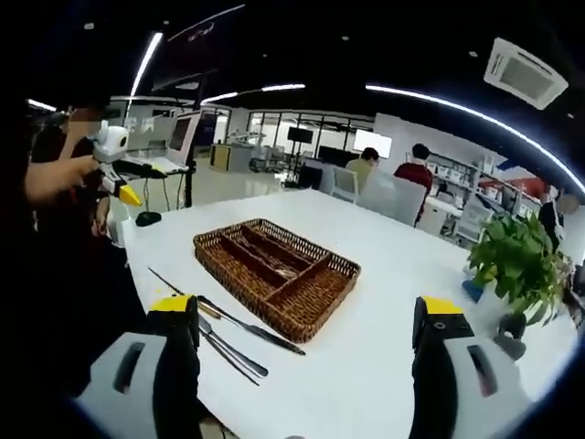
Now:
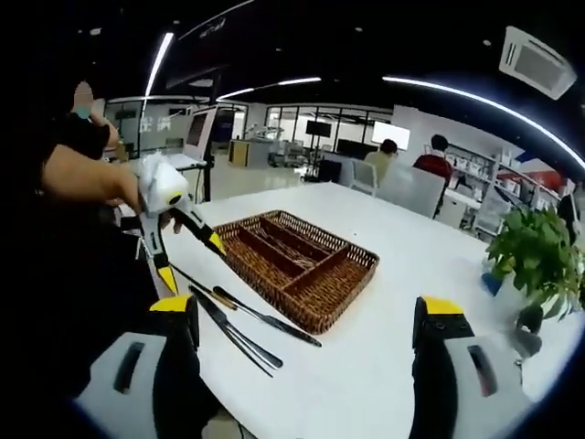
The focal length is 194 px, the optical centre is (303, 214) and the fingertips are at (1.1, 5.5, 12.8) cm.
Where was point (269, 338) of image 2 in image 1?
[253, 347]
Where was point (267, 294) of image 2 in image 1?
[250, 304]
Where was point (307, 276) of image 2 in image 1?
[290, 286]
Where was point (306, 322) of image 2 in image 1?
[290, 331]
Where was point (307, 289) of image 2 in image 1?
[290, 299]
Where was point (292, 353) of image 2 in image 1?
[276, 362]
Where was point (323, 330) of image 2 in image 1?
[306, 339]
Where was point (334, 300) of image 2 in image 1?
[316, 309]
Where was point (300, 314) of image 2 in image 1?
[283, 323]
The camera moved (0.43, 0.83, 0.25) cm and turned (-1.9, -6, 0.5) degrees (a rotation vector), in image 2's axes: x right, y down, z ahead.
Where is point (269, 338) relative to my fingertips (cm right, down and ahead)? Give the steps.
Same point in image 1: (253, 347)
Lens distortion: too large to triangulate
Depth by eye ≈ 26.4 cm
Right of the camera ≈ -5.5 cm
Down from the camera ≈ 20.1 cm
From the fingertips = (right, down, depth) - fingertips = (-5.5, 20.1, 26.4) - (1.1, 5.5, 12.8) = (-6.6, 14.6, 13.6) cm
Between the fingers? no
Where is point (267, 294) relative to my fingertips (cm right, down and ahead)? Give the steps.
Same point in image 1: (250, 304)
Lens distortion: small
Corrected for the turn = (250, 304) rotated by (1.9, 6, -0.5) degrees = (273, 295)
Shift in x = 273 - 267 = 6 px, too small to triangulate
Depth by eye ≈ 33.0 cm
Right of the camera ≈ -6.6 cm
Down from the camera ≈ 14.8 cm
From the fingertips = (right, down, depth) - fingertips = (-6.6, 14.8, 33.0) - (1.1, 5.5, 12.8) = (-7.7, 9.3, 20.2) cm
Between the fingers? no
